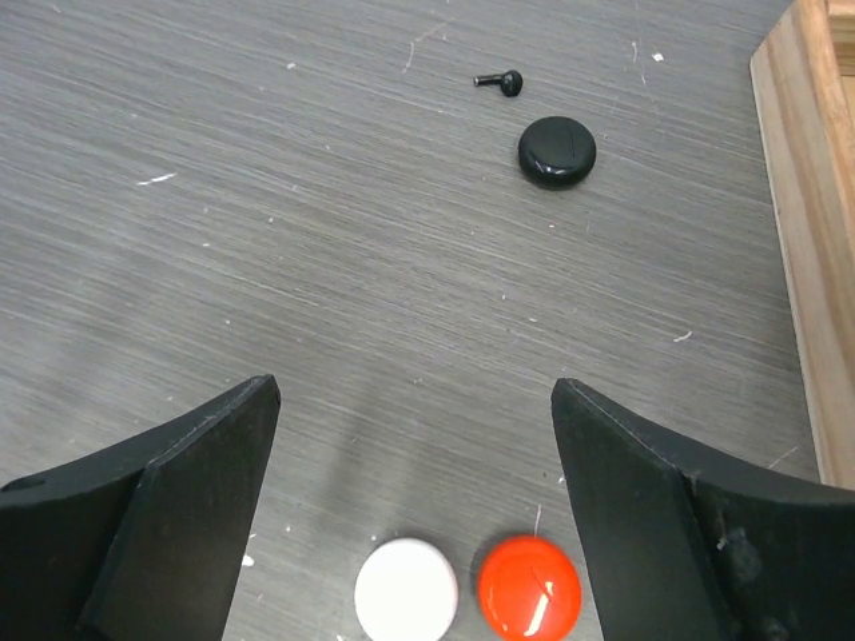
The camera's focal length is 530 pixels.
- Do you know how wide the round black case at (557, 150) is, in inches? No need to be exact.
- Looks like 2 inches.
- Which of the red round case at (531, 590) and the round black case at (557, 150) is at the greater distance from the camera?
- The round black case is the more distant one.
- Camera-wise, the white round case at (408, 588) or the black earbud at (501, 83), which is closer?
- The white round case sits closer.
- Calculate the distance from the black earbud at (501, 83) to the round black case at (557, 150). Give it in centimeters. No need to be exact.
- About 7 centimeters apart.
